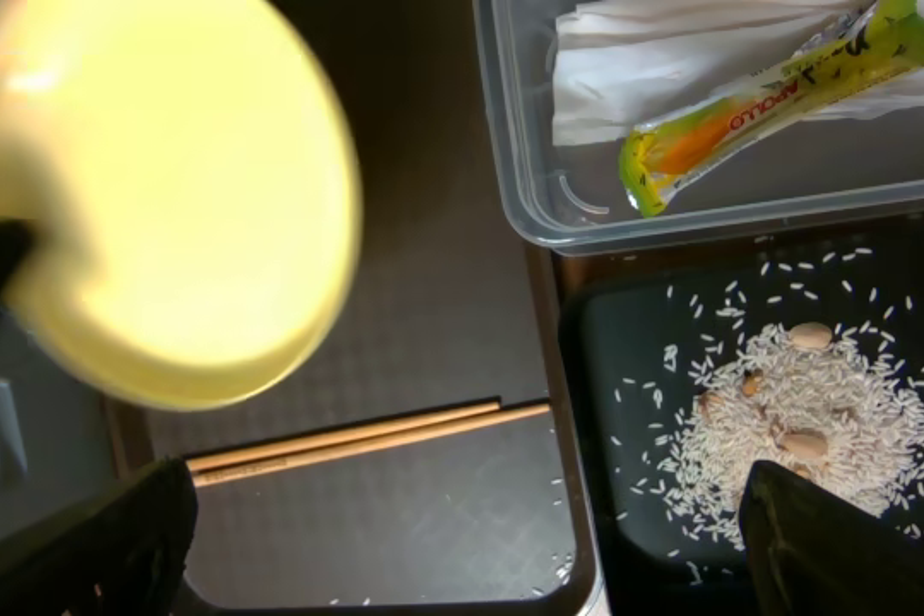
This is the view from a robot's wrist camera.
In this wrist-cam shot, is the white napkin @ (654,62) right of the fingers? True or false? True.
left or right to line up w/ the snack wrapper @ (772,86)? Right.
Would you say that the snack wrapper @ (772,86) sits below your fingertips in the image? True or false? False.
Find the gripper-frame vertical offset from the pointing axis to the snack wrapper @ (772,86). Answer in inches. Up: 2.3 inches.
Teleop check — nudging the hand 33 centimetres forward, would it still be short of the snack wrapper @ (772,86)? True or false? False.
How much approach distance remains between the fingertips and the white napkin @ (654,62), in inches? 8.3 inches.
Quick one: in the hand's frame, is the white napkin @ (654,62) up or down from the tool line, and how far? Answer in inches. Up: 2.7 inches.
